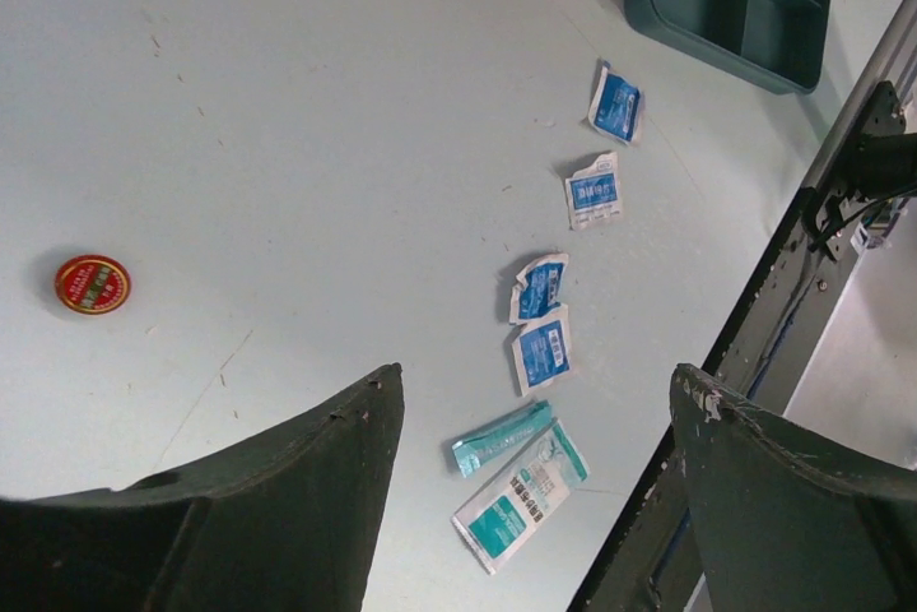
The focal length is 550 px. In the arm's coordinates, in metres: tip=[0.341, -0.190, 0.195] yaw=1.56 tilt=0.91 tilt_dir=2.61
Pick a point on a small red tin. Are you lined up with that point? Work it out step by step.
Small red tin: pixel (92, 284)
Spot straight below the gripper: (356, 310)
Error right in the image ≈ -0.113 m
Error up in the image ≈ 0.020 m
Image right, in the arm's axes = (cos(yaw), sin(yaw)) = (cos(1.56), sin(1.56)) = (0.011, 1.000)
Image up, in the arm's axes = (-sin(yaw), cos(yaw)) = (-1.000, 0.011)
Move = error right * image right + error up * image up = -0.113 * (0.011, 1.000) + 0.020 * (-1.000, 0.011) = (-0.021, -0.113) m
Target = tip + move = (0.341, -0.190) + (-0.021, -0.113) = (0.320, -0.303) m
Length of the move = sqrt((-0.021)^2 + (-0.113)^2) = 0.115 m
Lined up (within 0.02 m)? 0.115 >= 0.02, so no
